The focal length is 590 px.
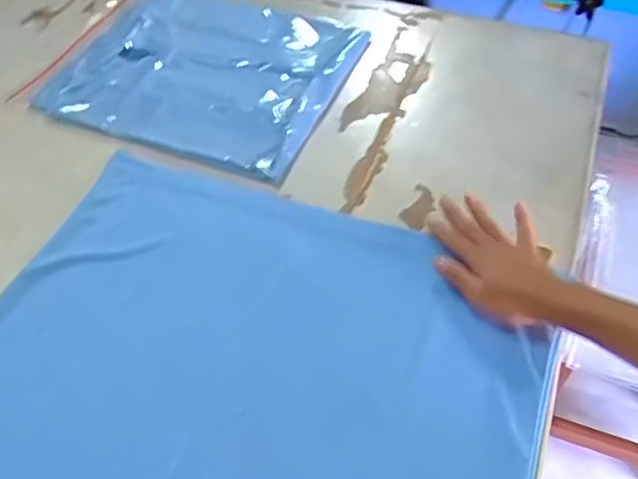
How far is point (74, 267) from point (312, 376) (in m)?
0.255

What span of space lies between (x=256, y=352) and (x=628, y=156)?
2.245ft

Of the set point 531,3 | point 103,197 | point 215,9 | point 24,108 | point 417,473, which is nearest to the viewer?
point 417,473

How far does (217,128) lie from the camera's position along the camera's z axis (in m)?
0.663

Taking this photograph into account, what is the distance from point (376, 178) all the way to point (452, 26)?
11.98 inches

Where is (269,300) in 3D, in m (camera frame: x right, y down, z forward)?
(-0.047, 0.058, 0.568)

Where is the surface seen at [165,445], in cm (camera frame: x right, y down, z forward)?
(-15.0, 20.0, 57.6)

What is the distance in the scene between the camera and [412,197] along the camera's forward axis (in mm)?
620

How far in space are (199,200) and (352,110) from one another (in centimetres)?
22.7

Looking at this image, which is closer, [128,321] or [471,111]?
[128,321]

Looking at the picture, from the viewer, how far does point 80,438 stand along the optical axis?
564 millimetres

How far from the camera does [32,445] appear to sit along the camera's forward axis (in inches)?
21.57

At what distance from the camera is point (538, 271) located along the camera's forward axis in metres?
0.499

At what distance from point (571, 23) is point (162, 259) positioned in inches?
53.40

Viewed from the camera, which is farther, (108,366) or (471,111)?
(471,111)

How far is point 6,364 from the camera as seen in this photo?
21.88 inches

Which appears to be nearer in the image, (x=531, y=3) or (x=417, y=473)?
(x=417, y=473)

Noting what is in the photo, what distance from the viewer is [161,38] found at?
791 millimetres

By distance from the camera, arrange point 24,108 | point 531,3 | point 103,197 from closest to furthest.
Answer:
point 103,197 → point 24,108 → point 531,3

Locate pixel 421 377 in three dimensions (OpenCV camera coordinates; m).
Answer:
(0.093, 0.125, 0.539)

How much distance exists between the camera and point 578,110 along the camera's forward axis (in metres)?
0.700

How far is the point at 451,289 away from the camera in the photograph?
1.715 feet

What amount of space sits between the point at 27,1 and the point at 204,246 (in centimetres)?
58.2
